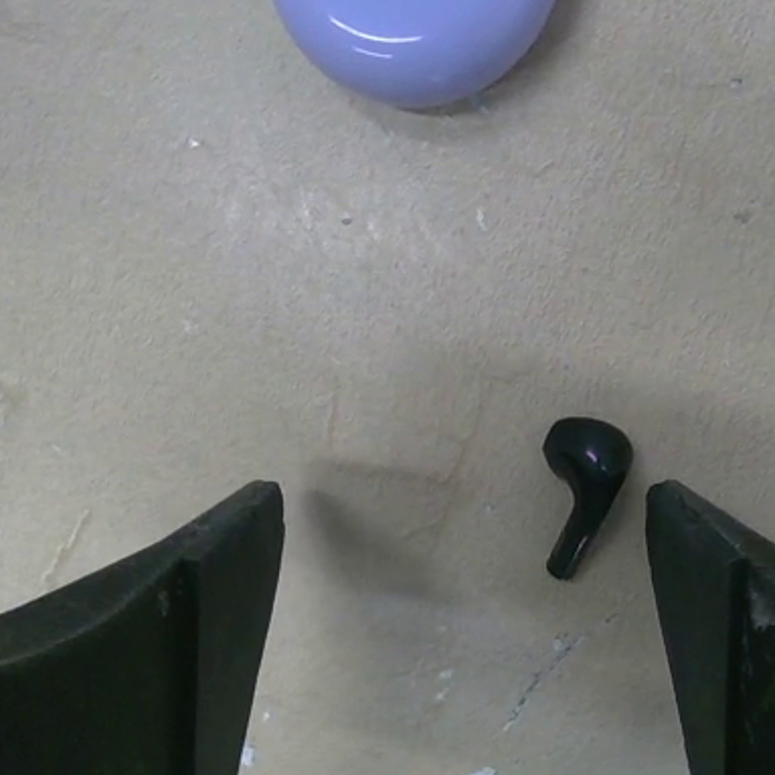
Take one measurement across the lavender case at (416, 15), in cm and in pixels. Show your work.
Physical size ≈ 4.4 cm
Endpoints: (280, 15), (549, 15)
Size in pixels = 549 − 280 = 269 px
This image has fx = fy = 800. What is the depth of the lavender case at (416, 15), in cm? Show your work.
Depth = focal length × physical size / size in pixels = 800 × 4.4 / 269 = 13.1 cm
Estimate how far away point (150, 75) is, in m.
0.151
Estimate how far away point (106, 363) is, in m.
0.165
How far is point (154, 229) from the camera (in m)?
0.157
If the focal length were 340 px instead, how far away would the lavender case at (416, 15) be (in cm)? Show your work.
Depth = focal length × physical size / size in pixels = 340 × 4.4 / 269 = 5.6 cm
